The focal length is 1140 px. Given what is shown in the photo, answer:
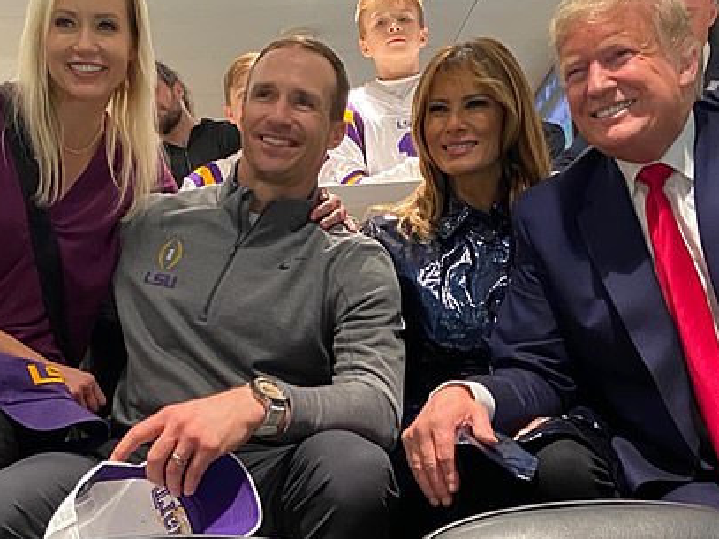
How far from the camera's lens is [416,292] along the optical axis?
6.45ft

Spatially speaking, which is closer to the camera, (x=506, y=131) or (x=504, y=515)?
(x=504, y=515)

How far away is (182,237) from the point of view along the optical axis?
1.86 meters

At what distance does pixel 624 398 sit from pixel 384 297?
0.39m

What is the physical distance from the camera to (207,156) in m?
3.29

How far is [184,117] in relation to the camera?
3425 mm

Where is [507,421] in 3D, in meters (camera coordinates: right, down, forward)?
(0.21, 0.21, 1.63)

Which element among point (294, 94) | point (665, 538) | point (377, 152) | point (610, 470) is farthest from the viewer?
point (377, 152)

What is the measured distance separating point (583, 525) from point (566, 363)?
0.63 m

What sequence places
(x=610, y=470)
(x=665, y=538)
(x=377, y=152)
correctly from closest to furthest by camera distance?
(x=665, y=538)
(x=610, y=470)
(x=377, y=152)

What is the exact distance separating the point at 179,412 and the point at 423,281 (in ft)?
2.17

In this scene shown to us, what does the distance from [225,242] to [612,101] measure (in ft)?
2.12

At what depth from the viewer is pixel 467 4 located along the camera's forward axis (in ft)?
19.7

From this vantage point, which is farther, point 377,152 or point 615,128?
point 377,152

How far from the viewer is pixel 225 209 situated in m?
1.89

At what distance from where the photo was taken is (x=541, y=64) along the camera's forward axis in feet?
21.9

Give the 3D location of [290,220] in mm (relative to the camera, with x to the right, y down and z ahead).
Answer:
(-112, -81, 1852)

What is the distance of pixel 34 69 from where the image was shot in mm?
1884

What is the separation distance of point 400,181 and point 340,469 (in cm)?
112

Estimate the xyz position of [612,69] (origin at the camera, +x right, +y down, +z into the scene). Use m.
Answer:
(0.38, -0.30, 1.70)

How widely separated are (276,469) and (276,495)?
0.12 ft

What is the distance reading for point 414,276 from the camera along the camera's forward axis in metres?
1.98

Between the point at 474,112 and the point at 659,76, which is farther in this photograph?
the point at 474,112
